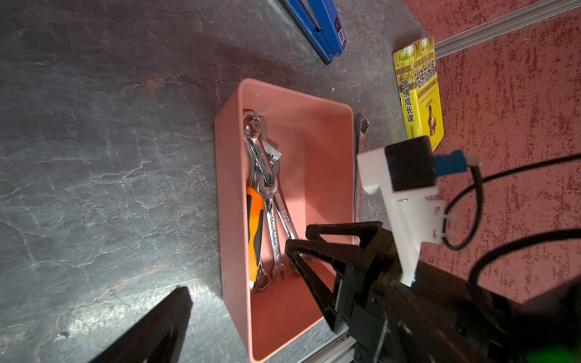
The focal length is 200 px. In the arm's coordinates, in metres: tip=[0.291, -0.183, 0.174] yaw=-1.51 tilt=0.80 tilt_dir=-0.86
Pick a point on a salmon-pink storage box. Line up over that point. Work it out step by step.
Salmon-pink storage box: at (309, 122)
Spot straight below the gripper: (192, 226)
Gap right in the picture ≈ 0.155 m
Gap up in the picture ≈ 0.124 m
Picture right, in the arm's axes = (cos(yaw), sin(yaw)) = (cos(-1.51), sin(-1.51)) = (0.061, -0.998)
Picture up, in the arm's axes = (-sin(yaw), cos(yaw)) = (0.998, 0.061)
Move = gap right × picture right + gap up × picture up = 0.155 × (0.061, -0.998) + 0.124 × (0.998, 0.061) = (0.133, -0.147) m
New position = tip + move = (0.291, -0.183) + (0.133, -0.147) = (0.424, -0.330) m
Length of the move = √(0.133² + (-0.147)²) = 0.198 m
Lined up to begin with (within 0.02 m)? 0.198 ≥ 0.02, so no
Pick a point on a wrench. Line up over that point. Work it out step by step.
Wrench: at (265, 189)
Spot straight below the gripper: (192, 226)
Gap right in the picture ≈ 0.078 m
Gap up in the picture ≈ 0.035 m
Picture right, in the arm's axes = (cos(yaw), sin(yaw)) = (cos(-1.51), sin(-1.51)) = (0.061, -0.998)
Picture up, in the arm's axes = (-sin(yaw), cos(yaw)) = (0.998, 0.061)
Move = gap right × picture right + gap up × picture up = 0.078 × (0.061, -0.998) + 0.035 × (0.998, 0.061) = (0.040, -0.076) m
New position = tip + move = (0.291, -0.183) + (0.040, -0.076) = (0.331, -0.259) m
Length of the move = √(0.040² + (-0.076)²) = 0.086 m
Lined up to begin with (within 0.02 m)? 0.086 ≥ 0.02, so no
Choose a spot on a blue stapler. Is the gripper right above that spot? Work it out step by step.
Blue stapler: at (321, 29)
Spot straight below the gripper: (192, 226)
Gap right in the picture ≈ 0.175 m
Gap up in the picture ≈ 0.256 m
Picture right, in the arm's axes = (cos(yaw), sin(yaw)) = (cos(-1.51), sin(-1.51)) = (0.061, -0.998)
Picture up, in the arm's axes = (-sin(yaw), cos(yaw)) = (0.998, 0.061)
Move = gap right × picture right + gap up × picture up = 0.175 × (0.061, -0.998) + 0.256 × (0.998, 0.061) = (0.266, -0.159) m
New position = tip + move = (0.291, -0.183) + (0.266, -0.159) = (0.557, -0.342) m
Length of the move = √(0.266² + (-0.159)²) = 0.310 m
Lined up (within 0.02 m)? 0.310 ≥ 0.02, so no
